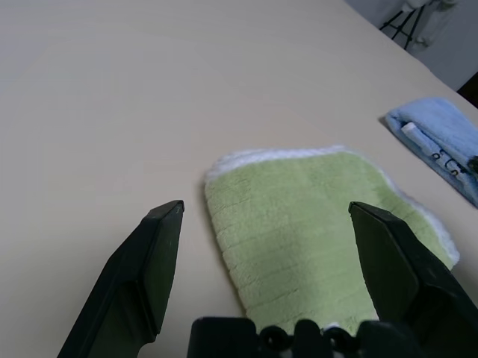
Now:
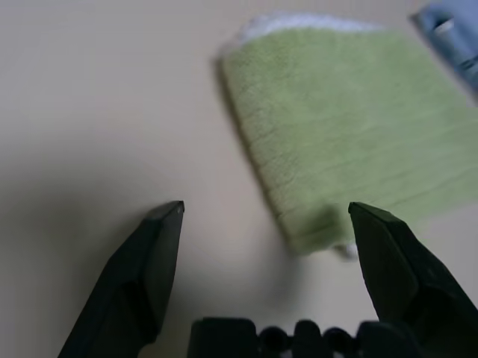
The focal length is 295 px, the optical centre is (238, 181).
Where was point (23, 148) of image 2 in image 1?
[53, 268]
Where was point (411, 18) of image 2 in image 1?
[380, 120]
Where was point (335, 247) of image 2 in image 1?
hidden
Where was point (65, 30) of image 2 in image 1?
[91, 177]
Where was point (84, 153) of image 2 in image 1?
[94, 268]
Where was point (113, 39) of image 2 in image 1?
[123, 178]
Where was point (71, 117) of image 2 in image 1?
[88, 241]
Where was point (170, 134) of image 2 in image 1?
hidden
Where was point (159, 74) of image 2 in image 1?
[154, 202]
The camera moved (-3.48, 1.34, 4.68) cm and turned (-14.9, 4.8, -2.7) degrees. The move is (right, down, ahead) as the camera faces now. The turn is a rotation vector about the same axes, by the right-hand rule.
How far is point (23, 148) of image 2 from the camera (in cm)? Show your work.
In image 1: (53, 268)
Lens distortion: small
Without the rotation = (53, 268) rotated by (14.9, -4.8, 2.7) degrees = (22, 182)
Parallax in y = 182 - 148 = 34 px
Pixels from centre = 182 - 181 = 1 px
Depth = (focal length · move down - pixels from centre · move ahead) / parallax = (295 · 1.34 - 1 · 4.68) / 34 = (395.3 - 4.68) / 34 = 390.62 / 34 = 11.5 cm
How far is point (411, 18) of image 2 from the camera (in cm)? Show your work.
In image 1: (380, 120)
Lens distortion: small
Without the rotation = (380, 120) rotated by (14.9, -4.8, 2.7) degrees = (366, 44)
Parallax in x = 366 - 411 = -45 px
Pixels from centre = 366 - 238 = 128 px
Depth = (focal length · move right - pixels from centre · move ahead) / parallax = (295 · (-3.48) - 128 · 4.68) / (-45) = (-1026.6 - 599.04) / (-45) = -1625.64 / (-45) = 36.1 cm
